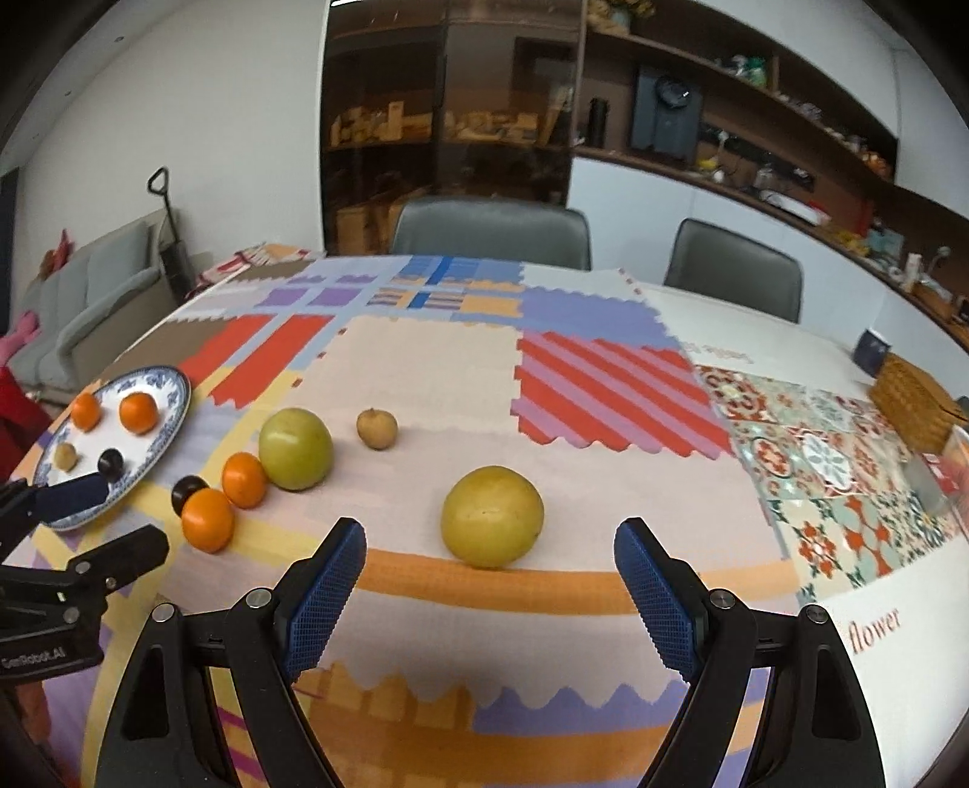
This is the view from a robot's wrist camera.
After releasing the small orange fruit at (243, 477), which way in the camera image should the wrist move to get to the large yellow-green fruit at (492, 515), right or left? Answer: right
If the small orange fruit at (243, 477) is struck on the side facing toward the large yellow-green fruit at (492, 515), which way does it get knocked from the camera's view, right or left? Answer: left
